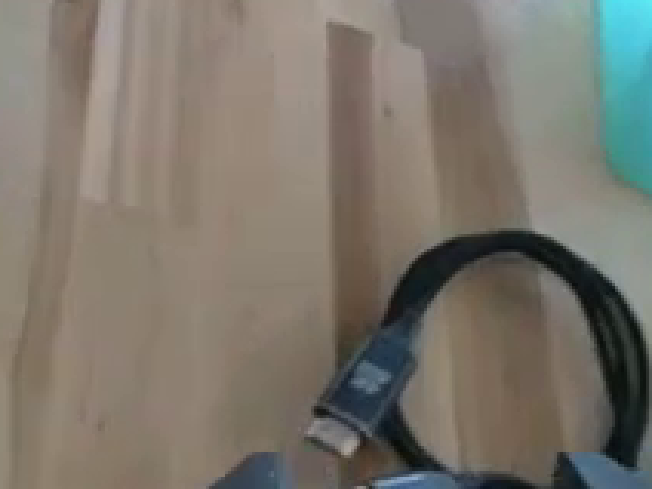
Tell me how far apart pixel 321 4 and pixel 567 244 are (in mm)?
138

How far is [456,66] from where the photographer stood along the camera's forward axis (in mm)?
428

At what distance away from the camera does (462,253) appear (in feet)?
1.166

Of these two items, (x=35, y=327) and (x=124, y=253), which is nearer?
(x=35, y=327)

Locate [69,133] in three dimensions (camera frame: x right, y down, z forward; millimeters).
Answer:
(-82, -35, 325)

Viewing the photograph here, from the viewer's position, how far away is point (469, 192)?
0.391 metres

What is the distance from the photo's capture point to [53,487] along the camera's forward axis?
0.264 meters

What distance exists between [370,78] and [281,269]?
0.344 ft

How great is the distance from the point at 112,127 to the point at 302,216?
7.0cm

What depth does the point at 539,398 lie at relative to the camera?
0.353 meters

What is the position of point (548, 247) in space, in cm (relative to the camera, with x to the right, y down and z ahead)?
(8.4, 0.2, 37.6)

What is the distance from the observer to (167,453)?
0.925 ft

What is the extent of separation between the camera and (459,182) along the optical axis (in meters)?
0.391

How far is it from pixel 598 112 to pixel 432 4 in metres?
0.089

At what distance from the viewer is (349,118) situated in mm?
383

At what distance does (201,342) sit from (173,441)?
34 millimetres

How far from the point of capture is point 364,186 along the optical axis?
0.369 m

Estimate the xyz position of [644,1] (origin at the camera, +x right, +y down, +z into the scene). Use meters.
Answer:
(0.141, -0.107, 0.447)

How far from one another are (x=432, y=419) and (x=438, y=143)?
0.121 meters
